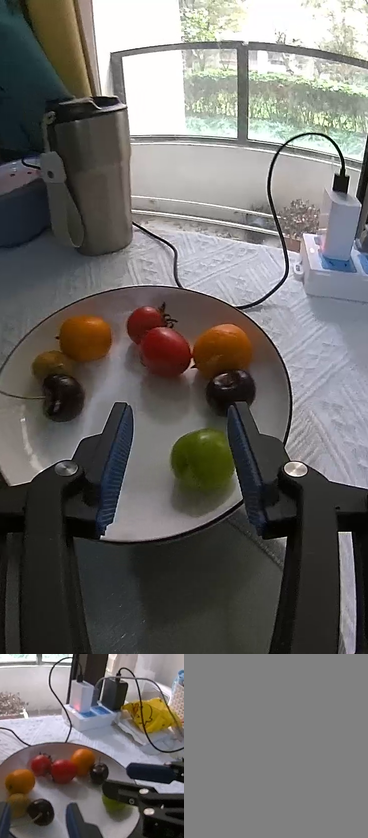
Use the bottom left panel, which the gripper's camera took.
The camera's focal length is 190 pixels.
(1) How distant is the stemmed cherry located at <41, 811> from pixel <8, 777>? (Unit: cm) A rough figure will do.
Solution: 6 cm
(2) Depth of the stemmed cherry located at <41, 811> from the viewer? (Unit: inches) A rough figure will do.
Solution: About 7 in from the camera.
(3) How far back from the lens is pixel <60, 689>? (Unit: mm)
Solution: I'd estimate 1904 mm.
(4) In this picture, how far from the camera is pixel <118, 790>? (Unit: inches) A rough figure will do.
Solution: Around 7 in.
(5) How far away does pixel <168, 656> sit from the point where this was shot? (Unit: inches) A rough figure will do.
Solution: I'd estimate 69 in.
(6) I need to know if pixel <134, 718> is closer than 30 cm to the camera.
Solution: No.
